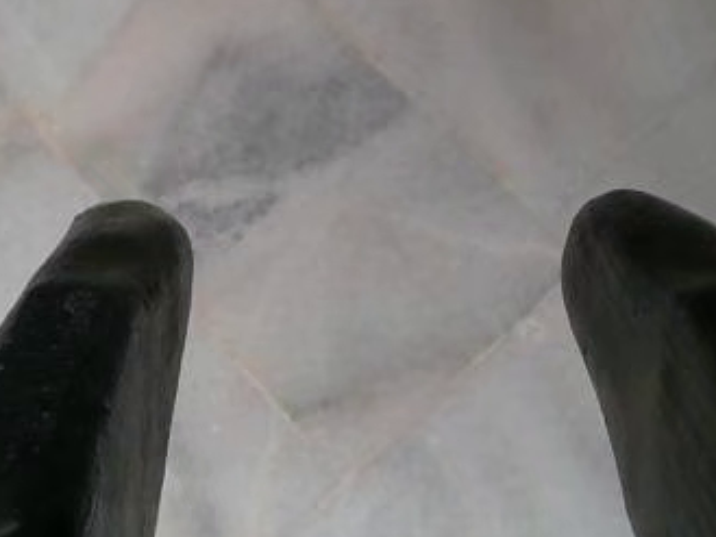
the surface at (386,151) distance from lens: 71 centimetres.
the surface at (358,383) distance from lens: 70 centimetres.
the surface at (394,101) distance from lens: 71 centimetres.
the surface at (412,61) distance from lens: 71 centimetres.
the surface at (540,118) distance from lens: 68 centimetres.
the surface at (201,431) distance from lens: 72 centimetres.
